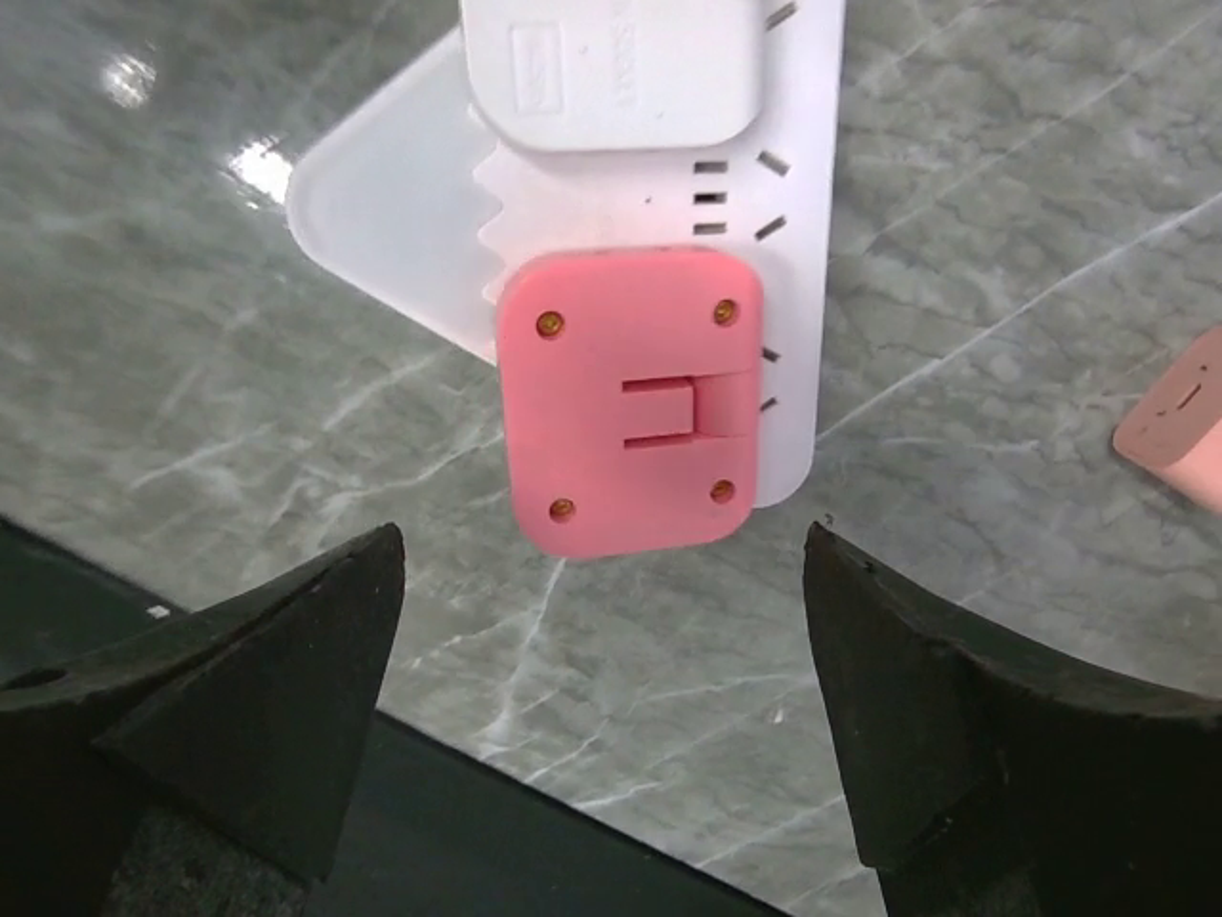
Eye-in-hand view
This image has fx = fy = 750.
<question>Please state whether the pink adapter at x=631, y=348 is down or up from the white adapter at x=569, y=75 in the image frame.</question>
<answer>down</answer>
<question>Considering only width, is the pink adapter at x=631, y=348 too wide to pass between fingers opened to 1 in?</question>
<answer>yes</answer>
